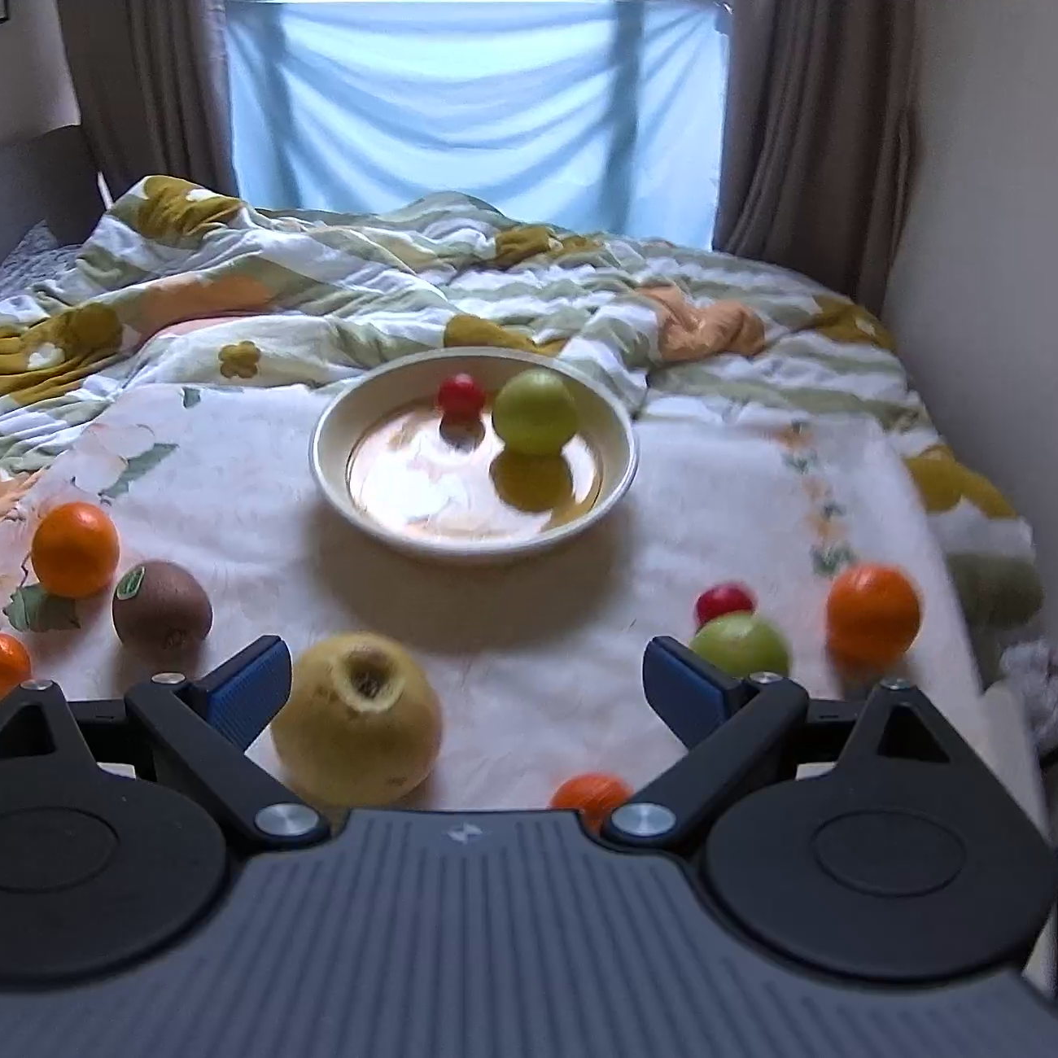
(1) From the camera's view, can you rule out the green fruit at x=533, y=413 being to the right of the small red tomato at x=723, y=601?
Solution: yes
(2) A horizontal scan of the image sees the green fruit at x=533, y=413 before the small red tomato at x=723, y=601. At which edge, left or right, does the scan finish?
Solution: right
